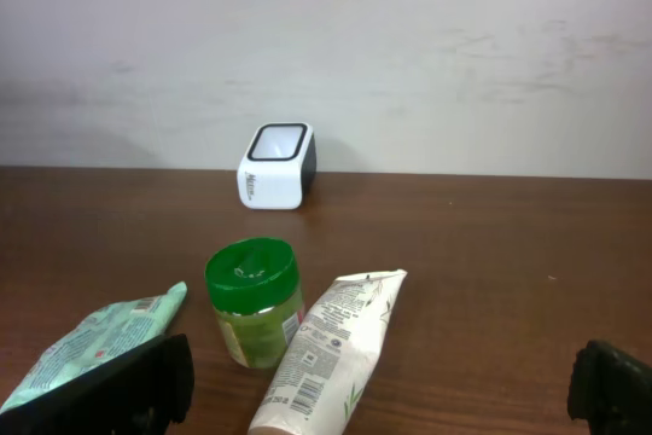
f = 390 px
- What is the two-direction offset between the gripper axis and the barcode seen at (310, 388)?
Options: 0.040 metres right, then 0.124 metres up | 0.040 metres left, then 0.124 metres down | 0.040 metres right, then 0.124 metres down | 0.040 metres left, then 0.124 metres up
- 0.040 metres left, then 0.124 metres down
